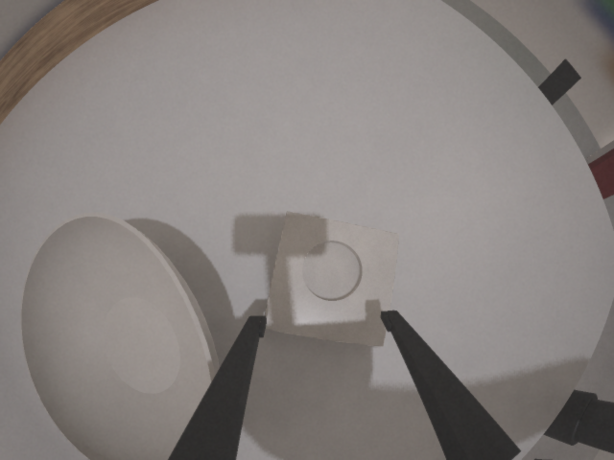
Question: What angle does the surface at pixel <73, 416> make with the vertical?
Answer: approximately 24 deg

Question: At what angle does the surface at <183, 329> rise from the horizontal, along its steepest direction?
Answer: approximately 38 deg

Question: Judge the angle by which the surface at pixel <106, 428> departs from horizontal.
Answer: approximately 53 deg

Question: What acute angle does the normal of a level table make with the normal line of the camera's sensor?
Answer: approximately 15 deg

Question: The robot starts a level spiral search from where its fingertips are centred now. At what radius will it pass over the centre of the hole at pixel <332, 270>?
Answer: approximately 1.1 in

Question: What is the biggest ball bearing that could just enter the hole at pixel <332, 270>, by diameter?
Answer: approximately 1.5 in

